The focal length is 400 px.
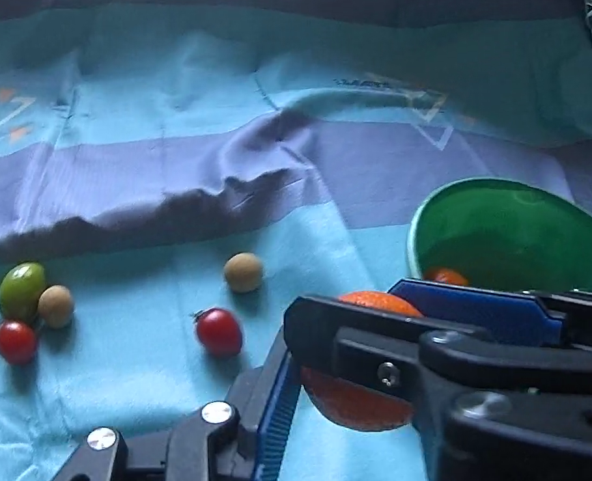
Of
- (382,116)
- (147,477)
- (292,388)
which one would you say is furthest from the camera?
(382,116)

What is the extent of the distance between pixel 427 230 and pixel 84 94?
1.340 ft

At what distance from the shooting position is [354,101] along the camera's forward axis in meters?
0.470

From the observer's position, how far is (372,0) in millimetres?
548

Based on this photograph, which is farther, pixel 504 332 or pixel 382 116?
pixel 382 116

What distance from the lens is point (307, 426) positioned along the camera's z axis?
0.689 feet

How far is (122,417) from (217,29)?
19.03 inches

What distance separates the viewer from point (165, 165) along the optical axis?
1.145 feet

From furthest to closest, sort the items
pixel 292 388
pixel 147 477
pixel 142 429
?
pixel 142 429, pixel 292 388, pixel 147 477

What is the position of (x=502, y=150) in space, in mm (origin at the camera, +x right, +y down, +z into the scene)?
(283, -128, 491)

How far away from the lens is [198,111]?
0.420 m

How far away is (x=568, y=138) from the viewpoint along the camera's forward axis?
54.5cm

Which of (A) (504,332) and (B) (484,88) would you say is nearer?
(A) (504,332)

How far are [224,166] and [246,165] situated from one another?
1.9 centimetres

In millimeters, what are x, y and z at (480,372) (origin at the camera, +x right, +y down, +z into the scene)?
(27, 20, 53)

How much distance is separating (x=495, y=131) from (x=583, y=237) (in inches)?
12.66

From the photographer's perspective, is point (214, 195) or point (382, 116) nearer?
point (214, 195)

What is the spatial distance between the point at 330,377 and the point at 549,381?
0.054m

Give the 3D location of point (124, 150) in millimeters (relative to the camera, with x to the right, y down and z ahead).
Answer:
(-170, -85, 357)

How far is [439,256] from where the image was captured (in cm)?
29.2

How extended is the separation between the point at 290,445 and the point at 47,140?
361 mm

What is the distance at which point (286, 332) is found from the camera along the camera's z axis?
10.0cm

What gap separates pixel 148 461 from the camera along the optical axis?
71 millimetres
